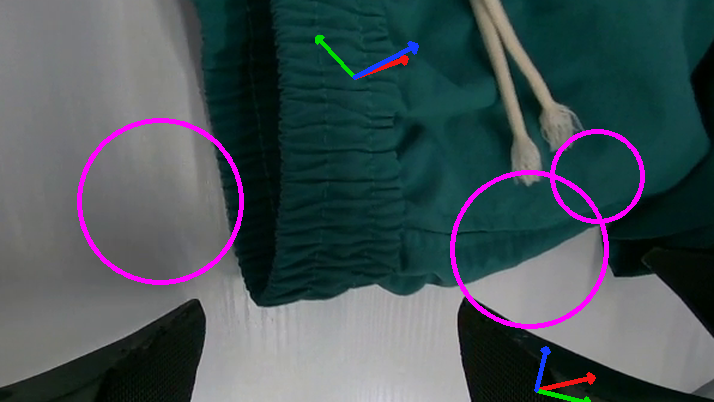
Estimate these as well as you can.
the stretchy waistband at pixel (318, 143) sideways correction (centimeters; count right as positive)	-0.3
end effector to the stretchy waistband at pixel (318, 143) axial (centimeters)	3.0
